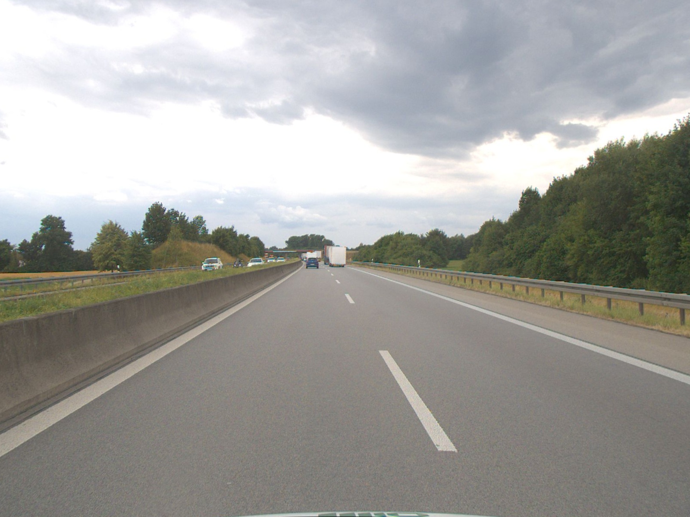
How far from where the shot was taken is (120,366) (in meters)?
9.53

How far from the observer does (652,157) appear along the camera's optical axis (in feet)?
208

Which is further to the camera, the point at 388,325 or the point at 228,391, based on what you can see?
the point at 388,325

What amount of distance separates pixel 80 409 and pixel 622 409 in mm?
5369

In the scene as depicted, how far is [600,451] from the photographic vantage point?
5.52 metres

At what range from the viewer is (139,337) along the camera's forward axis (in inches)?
444

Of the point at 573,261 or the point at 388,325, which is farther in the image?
the point at 573,261

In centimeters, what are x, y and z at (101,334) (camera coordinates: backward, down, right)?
(-983, 102, -344)

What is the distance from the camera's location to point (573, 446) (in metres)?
5.72

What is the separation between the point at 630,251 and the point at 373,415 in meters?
68.4

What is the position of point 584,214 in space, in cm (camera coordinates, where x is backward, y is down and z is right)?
(-7495, -445, 2564)

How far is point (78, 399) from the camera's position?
24.1 feet

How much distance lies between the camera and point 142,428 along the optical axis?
6.15 metres

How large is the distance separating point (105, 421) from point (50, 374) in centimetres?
166

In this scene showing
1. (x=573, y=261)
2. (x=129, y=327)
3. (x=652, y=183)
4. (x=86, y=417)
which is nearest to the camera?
(x=86, y=417)

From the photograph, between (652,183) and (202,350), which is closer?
(202,350)

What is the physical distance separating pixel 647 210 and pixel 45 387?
65.7 m

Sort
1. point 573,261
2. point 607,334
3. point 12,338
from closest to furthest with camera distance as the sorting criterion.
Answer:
1. point 12,338
2. point 607,334
3. point 573,261

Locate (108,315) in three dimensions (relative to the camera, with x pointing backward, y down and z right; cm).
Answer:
(-1013, 79, -346)

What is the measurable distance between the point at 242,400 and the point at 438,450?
262 cm

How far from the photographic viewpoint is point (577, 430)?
6.14m

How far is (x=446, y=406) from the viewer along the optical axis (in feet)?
23.4

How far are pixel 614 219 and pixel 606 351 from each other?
64.6m
